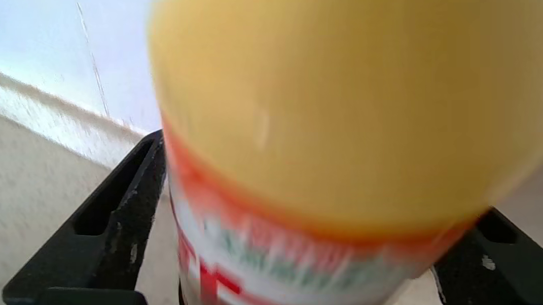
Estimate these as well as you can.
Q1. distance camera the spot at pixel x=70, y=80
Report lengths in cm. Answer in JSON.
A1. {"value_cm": 24.6}

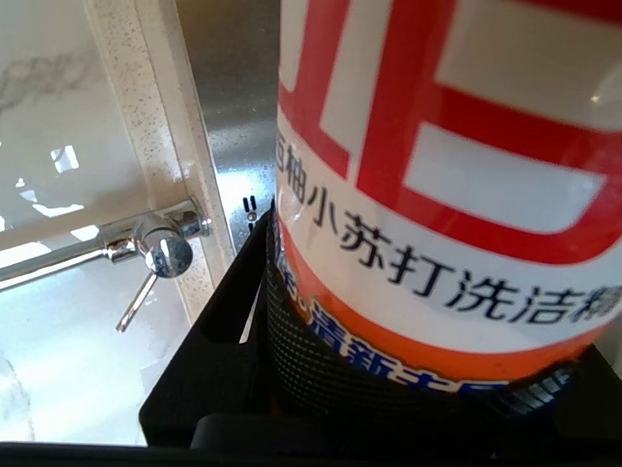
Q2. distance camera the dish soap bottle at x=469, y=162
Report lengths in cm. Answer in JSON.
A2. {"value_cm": 4.5}

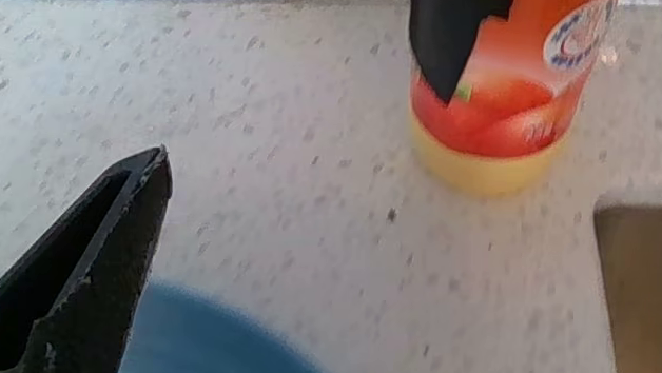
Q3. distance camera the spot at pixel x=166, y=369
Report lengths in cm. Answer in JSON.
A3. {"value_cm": 17.2}

